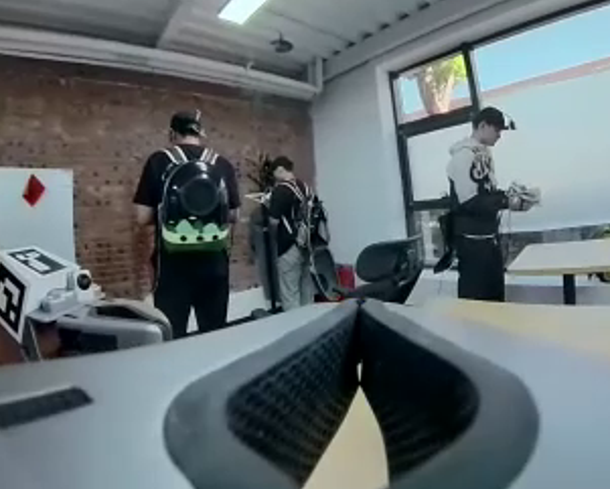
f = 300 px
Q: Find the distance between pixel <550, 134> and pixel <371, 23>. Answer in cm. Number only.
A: 199.4
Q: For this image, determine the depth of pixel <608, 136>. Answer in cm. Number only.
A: 154.4
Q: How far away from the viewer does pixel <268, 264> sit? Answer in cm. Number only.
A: 322.0
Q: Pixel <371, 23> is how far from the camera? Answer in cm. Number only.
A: 238.3
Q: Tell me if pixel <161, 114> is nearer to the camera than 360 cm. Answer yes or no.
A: Yes.
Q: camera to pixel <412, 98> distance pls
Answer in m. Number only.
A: 2.844
